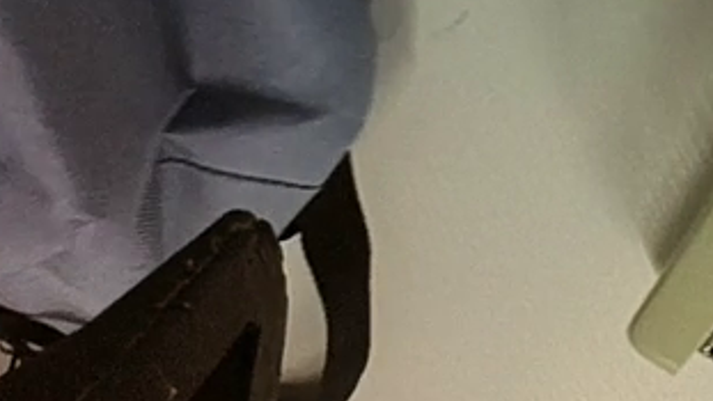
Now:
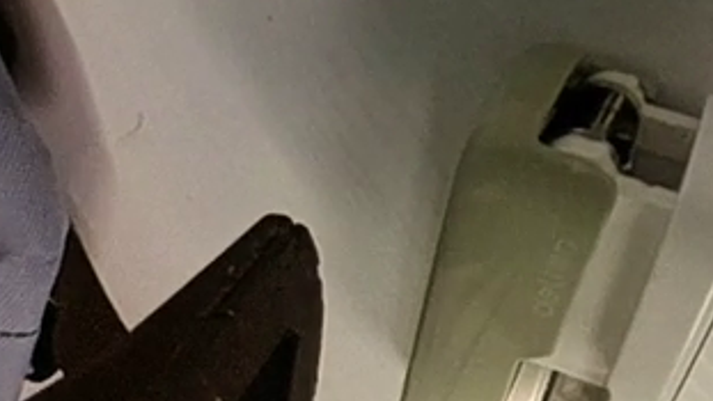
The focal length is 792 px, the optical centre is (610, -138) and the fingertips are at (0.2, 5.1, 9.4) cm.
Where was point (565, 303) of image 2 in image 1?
out of view
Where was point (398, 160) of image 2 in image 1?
[709, 59]
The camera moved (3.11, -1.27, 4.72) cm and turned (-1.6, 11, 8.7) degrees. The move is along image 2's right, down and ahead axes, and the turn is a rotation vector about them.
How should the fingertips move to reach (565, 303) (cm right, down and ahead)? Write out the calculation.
Same point in image 1: out of view, so can't triangulate
Estimated depth ≈ 9.0 cm
Right of the camera ≈ -0.6 cm
Down from the camera ≈ 5.6 cm
From the fingertips = (right, down, depth) - fingertips = (-0.6, 5.6, 9.0) - (0.2, 5.1, 9.4) = (-0.8, 0.5, -0.4) cm
If I closed now, would that point be between the fingertips? yes
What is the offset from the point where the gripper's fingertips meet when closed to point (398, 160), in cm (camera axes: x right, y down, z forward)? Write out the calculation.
Same point in image 1: (709, 59)
Lens distortion: too large to triangulate
Estimated depth ≈ 12.6 cm
Right of the camera ≈ -3.6 cm
Down from the camera ≈ 5.1 cm
From the fingertips = (right, down, depth) - fingertips = (-3.6, 5.1, 12.6) - (0.2, 5.1, 9.4) = (-3.8, 0.0, 3.2) cm
If I closed now, would that point be between the fingertips? no
